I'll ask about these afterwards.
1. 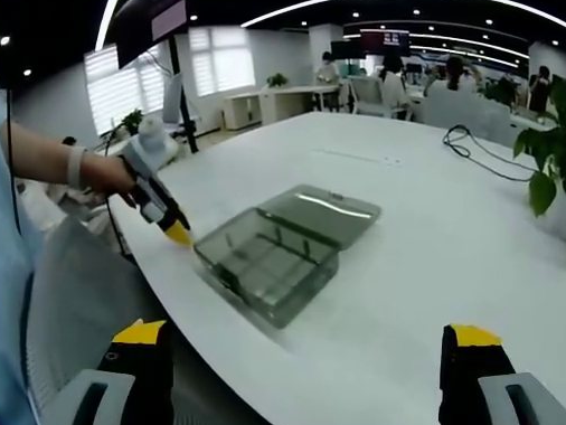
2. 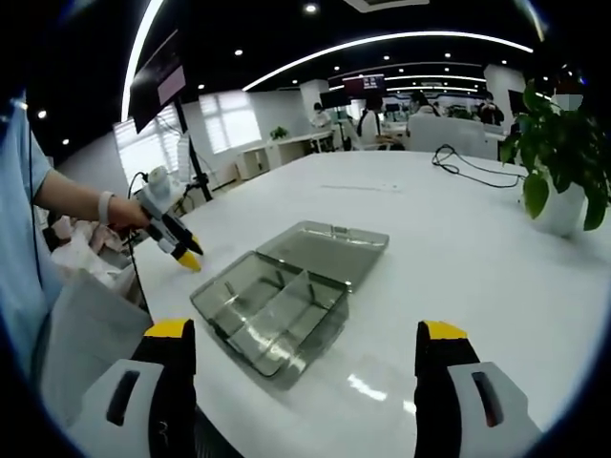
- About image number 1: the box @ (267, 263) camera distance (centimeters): 32.0
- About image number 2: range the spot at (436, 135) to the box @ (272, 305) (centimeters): 112.5
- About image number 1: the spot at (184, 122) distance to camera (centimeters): 100.2
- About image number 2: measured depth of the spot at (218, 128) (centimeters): 421.4
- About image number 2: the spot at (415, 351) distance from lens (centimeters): 14.8
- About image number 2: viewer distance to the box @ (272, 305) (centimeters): 18.5
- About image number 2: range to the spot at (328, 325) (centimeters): 17.2
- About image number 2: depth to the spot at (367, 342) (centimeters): 17.3
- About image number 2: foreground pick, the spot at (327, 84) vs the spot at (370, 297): spot at (370, 297)
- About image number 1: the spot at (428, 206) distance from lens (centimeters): 37.7
